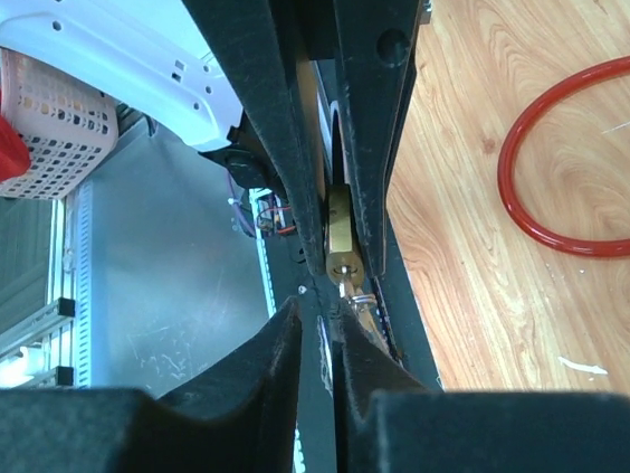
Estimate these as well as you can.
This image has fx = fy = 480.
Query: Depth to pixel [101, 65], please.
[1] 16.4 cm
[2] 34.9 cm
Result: [2]
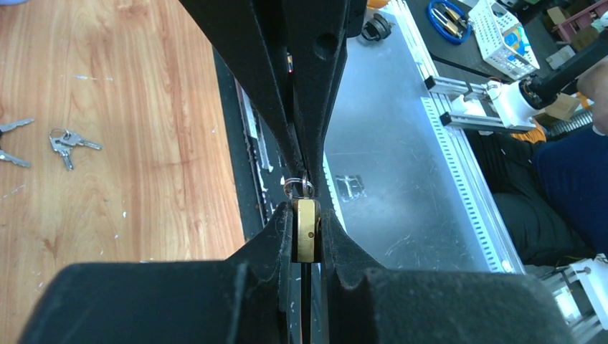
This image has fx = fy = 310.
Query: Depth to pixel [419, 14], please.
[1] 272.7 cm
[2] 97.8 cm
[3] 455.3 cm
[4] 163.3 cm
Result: [2]
